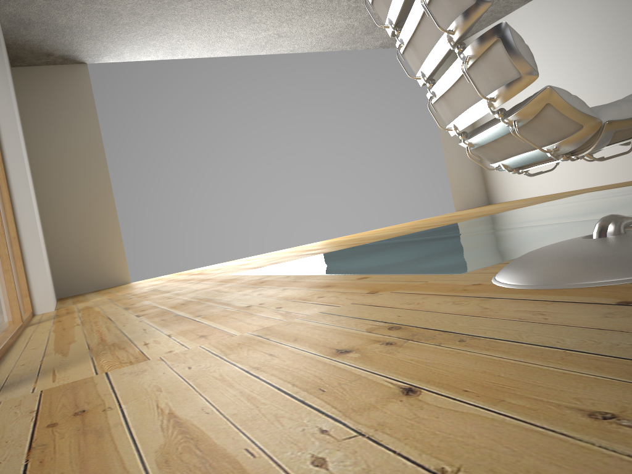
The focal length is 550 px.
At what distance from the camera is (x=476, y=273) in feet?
5.05

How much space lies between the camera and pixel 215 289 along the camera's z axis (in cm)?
278

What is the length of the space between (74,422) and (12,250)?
286 centimetres

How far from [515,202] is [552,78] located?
1.61 meters

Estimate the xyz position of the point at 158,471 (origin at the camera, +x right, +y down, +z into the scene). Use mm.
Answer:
(-168, 266, 581)

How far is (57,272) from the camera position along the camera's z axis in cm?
568

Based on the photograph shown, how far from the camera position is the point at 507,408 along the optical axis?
0.56 metres

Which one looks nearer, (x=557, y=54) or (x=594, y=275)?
(x=594, y=275)

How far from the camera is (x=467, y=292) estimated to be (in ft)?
4.16

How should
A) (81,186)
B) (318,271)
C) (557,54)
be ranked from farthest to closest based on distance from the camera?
(557,54) → (81,186) → (318,271)

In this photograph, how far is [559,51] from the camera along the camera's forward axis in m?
6.68

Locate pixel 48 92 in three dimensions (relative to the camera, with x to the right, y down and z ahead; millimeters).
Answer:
(-2837, -1354, 5801)

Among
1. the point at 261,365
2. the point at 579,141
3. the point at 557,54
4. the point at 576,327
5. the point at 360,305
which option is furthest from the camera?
the point at 557,54

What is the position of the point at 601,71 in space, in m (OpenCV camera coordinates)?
(3.26, -1.70, 6.24)

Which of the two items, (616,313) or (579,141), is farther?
(579,141)

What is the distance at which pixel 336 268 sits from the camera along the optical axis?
8.55 ft

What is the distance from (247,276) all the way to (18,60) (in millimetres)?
3950

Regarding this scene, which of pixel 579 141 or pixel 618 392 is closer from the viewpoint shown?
pixel 618 392

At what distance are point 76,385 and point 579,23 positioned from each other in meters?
6.88

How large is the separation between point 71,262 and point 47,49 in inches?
85.0

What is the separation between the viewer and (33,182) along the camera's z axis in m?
5.43

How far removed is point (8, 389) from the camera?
48.1 inches

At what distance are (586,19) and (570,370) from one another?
22.3 ft
